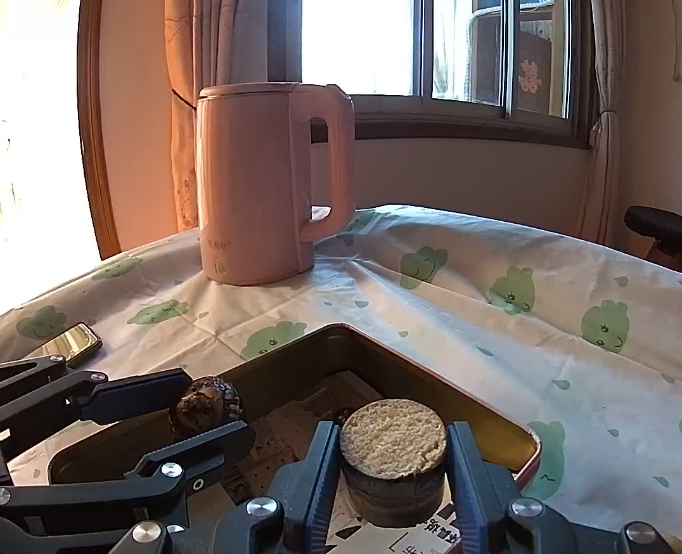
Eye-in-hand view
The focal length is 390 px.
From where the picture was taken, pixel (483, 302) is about 326 millimetres away.
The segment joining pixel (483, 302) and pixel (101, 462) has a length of 313 millimetres.
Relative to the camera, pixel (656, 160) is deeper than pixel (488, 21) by 258 millimetres.
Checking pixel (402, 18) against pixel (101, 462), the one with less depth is pixel (101, 462).
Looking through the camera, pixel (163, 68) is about 845 millimetres away.
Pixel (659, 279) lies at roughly 265 millimetres from the camera.
